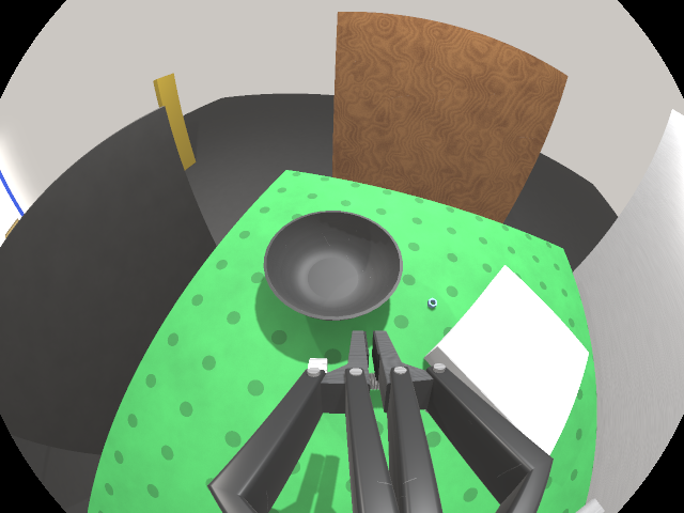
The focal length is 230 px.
**please estimate depth for the bowl near (332, 265)
[millimeters] Number only.**
270

**How much farther off is the nut near (433, 300) than the box near (516, 358) in millimeters? Number only.**
81

**In the actual world, the box near (516, 358) is how far from the bowl near (332, 265) in millimeters? Number only.**
223

